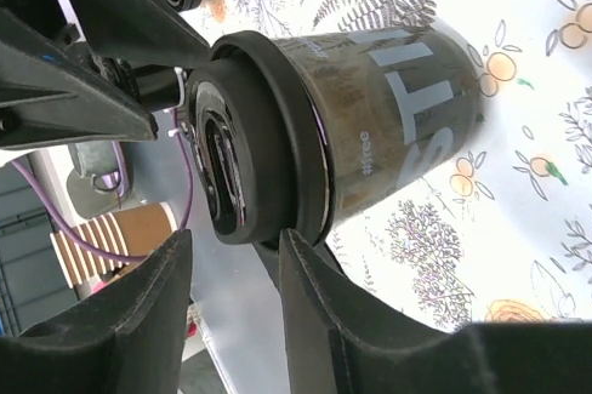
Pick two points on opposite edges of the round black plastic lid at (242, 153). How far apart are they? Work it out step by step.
Real span ≈ 6.7 cm
Edge pixels: (222, 60), (262, 240)
Span in the image = √((262 - 222)² + (240 - 60)²) = 184 px
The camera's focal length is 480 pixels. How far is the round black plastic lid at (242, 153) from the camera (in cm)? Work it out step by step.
Distance from the camera = focal length · real span / span in the image = 480 · 6.7 / 184 = 17.5 cm
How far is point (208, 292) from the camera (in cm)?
73.3
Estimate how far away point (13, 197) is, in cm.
247.9
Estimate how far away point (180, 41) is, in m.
0.232
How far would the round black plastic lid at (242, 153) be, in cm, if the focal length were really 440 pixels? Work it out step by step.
Distance from the camera = focal length · real span / span in the image = 440 · 6.7 / 184 = 16.0 cm
